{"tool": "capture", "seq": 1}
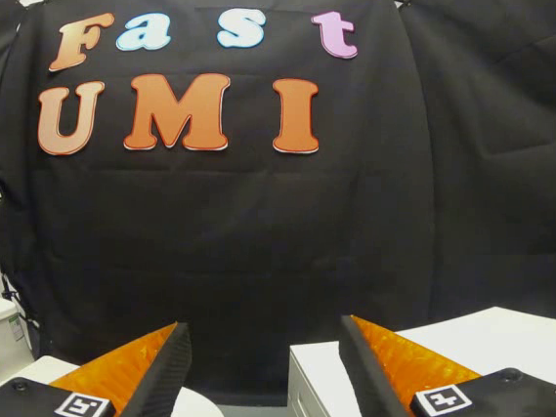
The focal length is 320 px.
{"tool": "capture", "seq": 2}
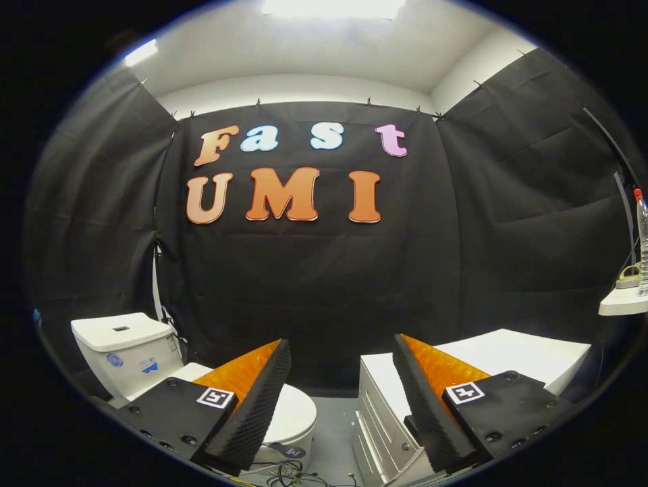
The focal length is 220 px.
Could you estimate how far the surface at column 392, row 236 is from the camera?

42.2 in

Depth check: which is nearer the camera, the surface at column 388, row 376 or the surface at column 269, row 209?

The surface at column 388, row 376

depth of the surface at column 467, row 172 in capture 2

39.5 in

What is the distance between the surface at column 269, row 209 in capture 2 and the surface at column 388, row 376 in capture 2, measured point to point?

39.3 in

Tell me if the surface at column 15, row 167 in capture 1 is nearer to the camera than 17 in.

No

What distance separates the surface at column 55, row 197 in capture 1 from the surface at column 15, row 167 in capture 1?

11.6 in

